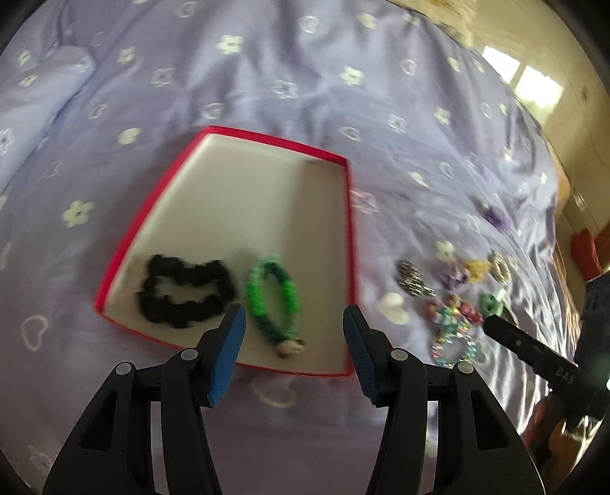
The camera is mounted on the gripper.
[request] Which is the far one, the spot at pixel (154, 77) or the spot at pixel (158, 356)?
[reply] the spot at pixel (154, 77)
[request] Is it the red-rimmed box at (345, 229) or the black scrunchie at (183, 293) that's farther from the camera?
[reply] the red-rimmed box
[request] Does the gap between the lens and the spot at pixel (467, 318) exceed 60 centimetres? True or false?
[reply] false
[request] From the red-rimmed box at (345, 229), how far is the black scrunchie at (183, 293)? No need to be exact. Say it as you would aloud.
[reply] eighteen centimetres
[request] Depth check: is the spot at pixel (343, 276) in front of the spot at pixel (168, 326) from the camera's point of view? True or false?
[reply] false
